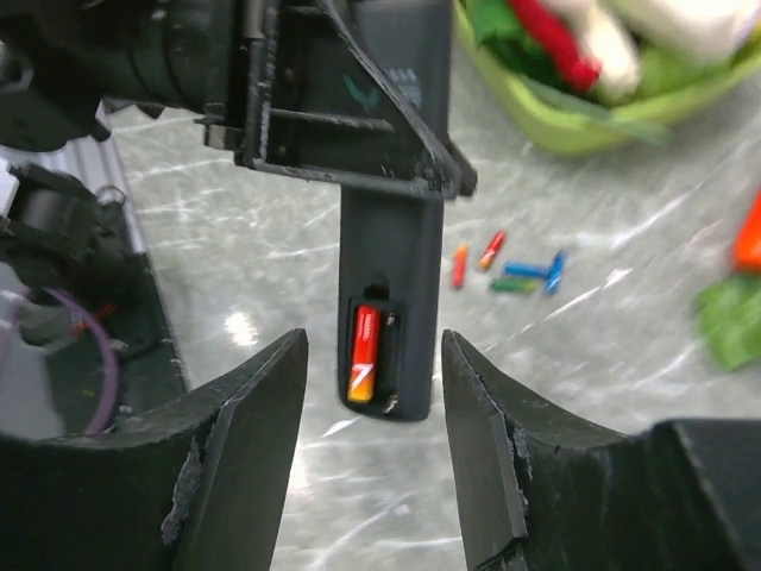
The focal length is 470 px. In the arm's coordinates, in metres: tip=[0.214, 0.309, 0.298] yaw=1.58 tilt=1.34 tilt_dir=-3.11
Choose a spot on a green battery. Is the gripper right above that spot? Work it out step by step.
Green battery: pixel (503, 284)
Spot straight below the gripper: (394, 392)
Offset right in the image ≈ 0.086 m
Offset up in the image ≈ 0.151 m
Image right, in the arm's axes = (cos(yaw), sin(yaw)) = (cos(1.58), sin(1.58)) = (-0.009, 1.000)
Image up, in the arm's axes = (-sin(yaw), cos(yaw)) = (-1.000, -0.009)
Move = offset right × image right + offset up × image up = 0.086 × (-0.009, 1.000) + 0.151 × (-1.000, -0.009) = (-0.152, 0.085) m
Target = tip + move = (0.214, 0.309) + (-0.152, 0.085) = (0.062, 0.394) m
Distance to move = √((-0.152)² + 0.085²) = 0.174 m
Lined up (within 0.02 m)? 0.174 ≥ 0.02, so no
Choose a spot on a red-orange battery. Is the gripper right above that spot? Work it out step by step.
Red-orange battery: pixel (369, 315)
Spot straight below the gripper: (394, 392)
Offset right in the image ≈ -0.009 m
Offset up in the image ≈ 0.029 m
Image right, in the arm's axes = (cos(yaw), sin(yaw)) = (cos(1.58), sin(1.58)) = (-0.009, 1.000)
Image up, in the arm's axes = (-sin(yaw), cos(yaw)) = (-1.000, -0.009)
Move = offset right × image right + offset up × image up = -0.009 × (-0.009, 1.000) + 0.029 × (-1.000, -0.009) = (-0.029, -0.009) m
Target = tip + move = (0.214, 0.309) + (-0.029, -0.009) = (0.185, 0.300) m
Distance to move = √((-0.029)² + (-0.009)²) = 0.030 m
Lined up (within 0.02 m)? 0.030 ≥ 0.02, so no
